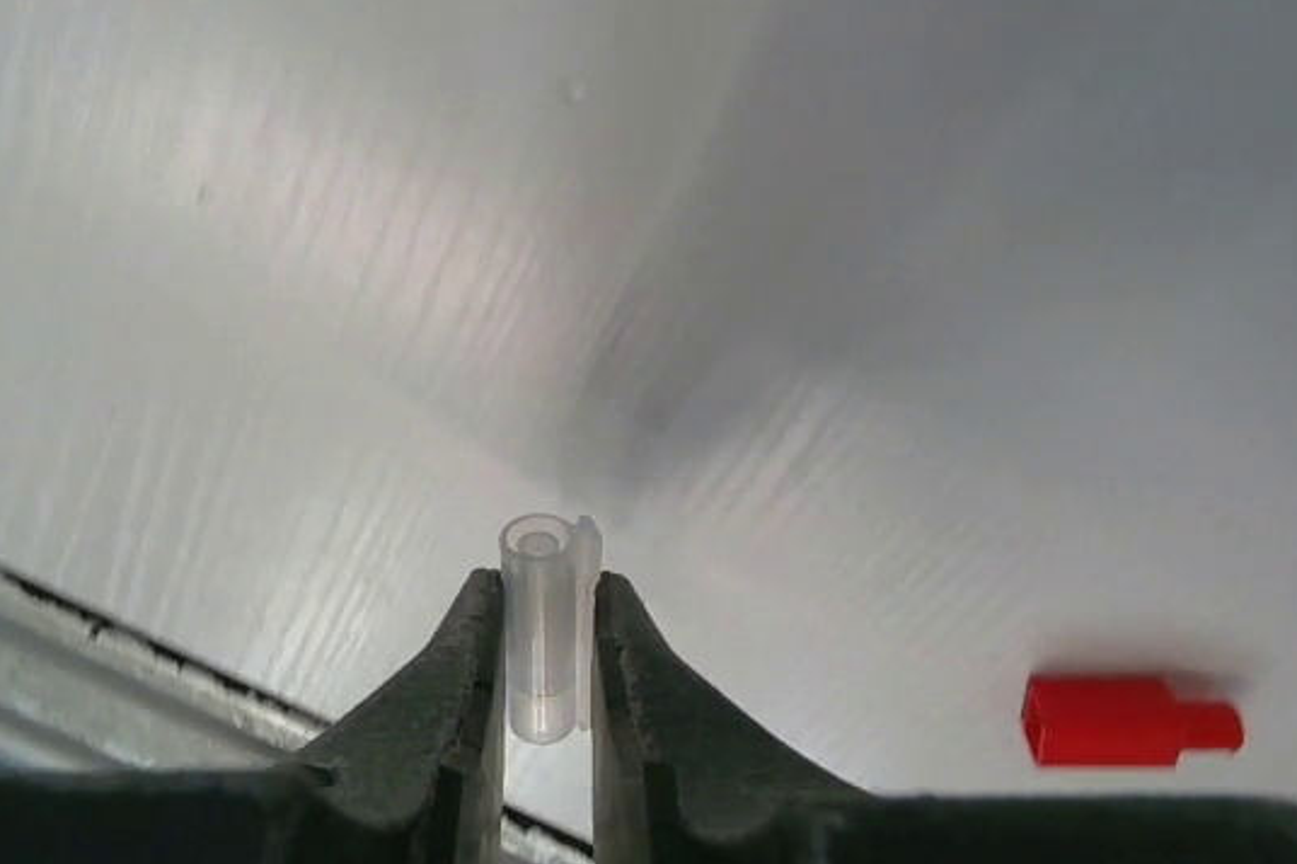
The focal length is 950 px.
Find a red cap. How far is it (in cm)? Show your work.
Location: (1085, 720)
Opposite edges: (1132, 676), (1132, 765)
Apparent size = 765 − 676 = 89 px
True size ≈ 1.6 cm
Distance from the camera = focal length × true size ÷ apparent size = 950 × 1.6 ÷ 89 = 17.1 cm
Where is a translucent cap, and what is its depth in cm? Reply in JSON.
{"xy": [548, 555], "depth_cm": 14.1}
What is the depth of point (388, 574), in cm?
18.4
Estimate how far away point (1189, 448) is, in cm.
14.7
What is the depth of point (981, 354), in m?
0.144
